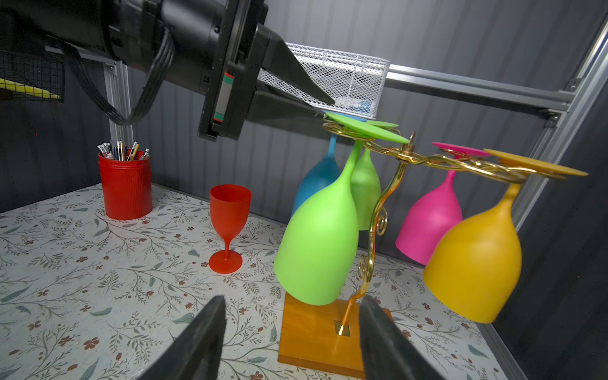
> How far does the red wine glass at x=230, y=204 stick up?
about 0.165 meters
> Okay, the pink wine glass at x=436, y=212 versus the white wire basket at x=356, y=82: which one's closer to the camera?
the pink wine glass
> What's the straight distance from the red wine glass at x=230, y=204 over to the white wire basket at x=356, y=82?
about 0.351 meters
